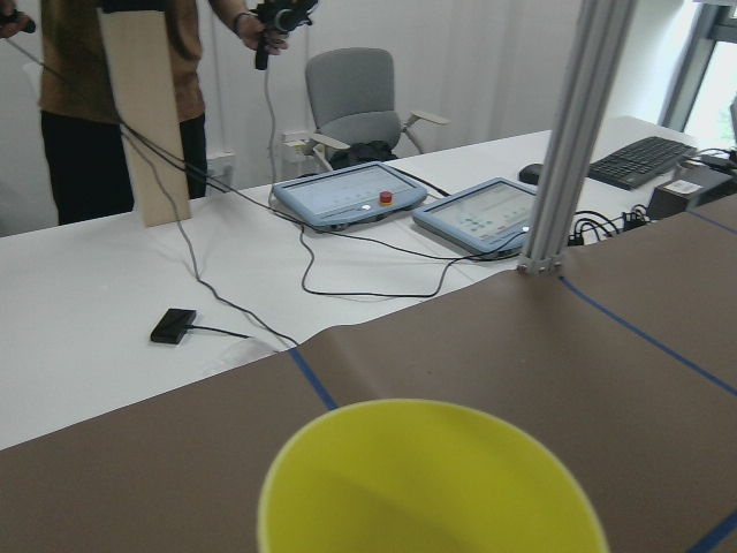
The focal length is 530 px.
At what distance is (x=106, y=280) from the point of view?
930 mm

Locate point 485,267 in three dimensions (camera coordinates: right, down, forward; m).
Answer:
(0.220, -0.020, 1.007)

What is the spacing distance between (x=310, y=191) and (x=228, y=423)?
74.0 centimetres

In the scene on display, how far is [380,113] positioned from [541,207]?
1627 mm

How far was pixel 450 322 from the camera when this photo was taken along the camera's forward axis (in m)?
0.684

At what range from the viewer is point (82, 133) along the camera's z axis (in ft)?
4.153

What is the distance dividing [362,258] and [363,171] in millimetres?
359

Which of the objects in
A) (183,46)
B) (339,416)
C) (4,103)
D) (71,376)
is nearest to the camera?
(339,416)

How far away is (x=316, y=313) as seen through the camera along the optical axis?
877 millimetres

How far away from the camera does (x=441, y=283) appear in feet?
3.142

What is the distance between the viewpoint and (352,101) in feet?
7.033

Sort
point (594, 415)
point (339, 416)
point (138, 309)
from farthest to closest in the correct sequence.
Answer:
point (138, 309), point (594, 415), point (339, 416)

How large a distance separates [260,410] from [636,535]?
1.179 ft

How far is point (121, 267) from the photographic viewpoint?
0.966 metres

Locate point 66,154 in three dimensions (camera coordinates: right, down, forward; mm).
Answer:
(-730, -299, 1287)

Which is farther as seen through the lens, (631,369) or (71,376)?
(71,376)

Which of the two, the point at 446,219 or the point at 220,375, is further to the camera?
the point at 446,219

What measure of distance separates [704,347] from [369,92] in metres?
1.785

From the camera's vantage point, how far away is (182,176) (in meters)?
1.076

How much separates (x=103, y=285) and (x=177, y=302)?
0.487ft

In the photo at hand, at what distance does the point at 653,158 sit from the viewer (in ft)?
4.814

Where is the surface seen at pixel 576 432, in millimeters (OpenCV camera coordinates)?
(210, 155, 539)

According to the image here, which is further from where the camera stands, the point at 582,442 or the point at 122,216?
the point at 122,216
